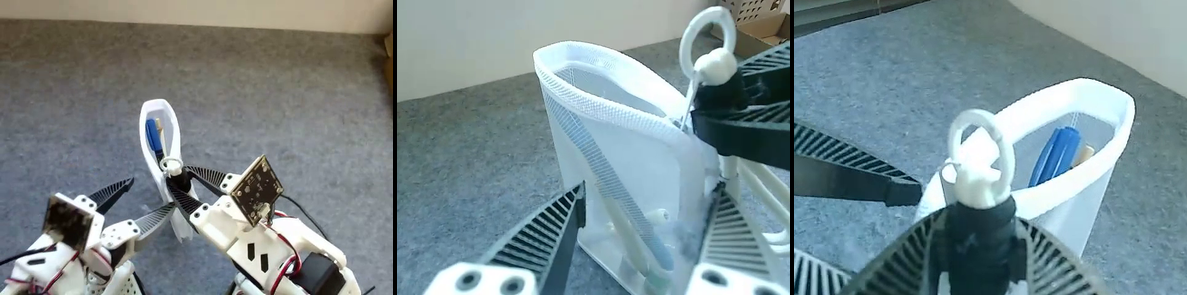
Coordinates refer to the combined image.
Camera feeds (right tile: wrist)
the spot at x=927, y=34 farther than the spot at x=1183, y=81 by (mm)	91
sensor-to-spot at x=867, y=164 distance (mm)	181
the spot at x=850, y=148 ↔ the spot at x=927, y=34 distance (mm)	487
